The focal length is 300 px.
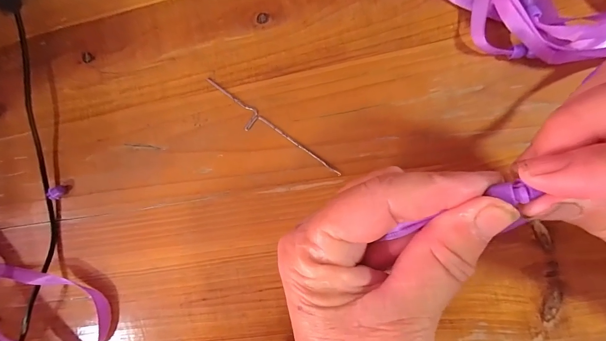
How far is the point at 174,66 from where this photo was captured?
233mm

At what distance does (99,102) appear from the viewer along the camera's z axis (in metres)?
0.24

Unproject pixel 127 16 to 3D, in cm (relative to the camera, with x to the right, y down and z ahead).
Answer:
(-14.4, -12.6, 24.3)

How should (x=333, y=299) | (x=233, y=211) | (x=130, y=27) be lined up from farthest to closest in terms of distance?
(x=130, y=27) > (x=233, y=211) > (x=333, y=299)

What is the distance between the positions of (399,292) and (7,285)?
324 millimetres

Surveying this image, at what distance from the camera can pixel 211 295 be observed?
223 mm

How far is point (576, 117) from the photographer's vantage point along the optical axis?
0.10 m

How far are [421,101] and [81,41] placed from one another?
0.913 ft

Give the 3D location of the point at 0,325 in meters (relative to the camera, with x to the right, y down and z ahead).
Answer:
(-0.250, 0.128, 0.244)

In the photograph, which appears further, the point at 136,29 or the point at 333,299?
the point at 136,29

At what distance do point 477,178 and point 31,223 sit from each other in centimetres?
34.4

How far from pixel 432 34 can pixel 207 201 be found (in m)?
0.20

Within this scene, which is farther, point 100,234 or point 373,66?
point 100,234

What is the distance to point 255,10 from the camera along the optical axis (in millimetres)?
225

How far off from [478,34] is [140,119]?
0.832 feet

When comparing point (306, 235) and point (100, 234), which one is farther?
point (100, 234)

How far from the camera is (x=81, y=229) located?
24.3 centimetres

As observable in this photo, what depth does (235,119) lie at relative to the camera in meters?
0.22

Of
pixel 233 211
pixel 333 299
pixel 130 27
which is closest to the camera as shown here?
pixel 333 299

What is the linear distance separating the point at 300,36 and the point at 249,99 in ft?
0.20

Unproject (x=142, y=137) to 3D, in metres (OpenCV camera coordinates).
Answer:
(-0.130, -0.026, 0.238)

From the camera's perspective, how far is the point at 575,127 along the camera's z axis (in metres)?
0.10

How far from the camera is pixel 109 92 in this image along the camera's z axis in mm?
243
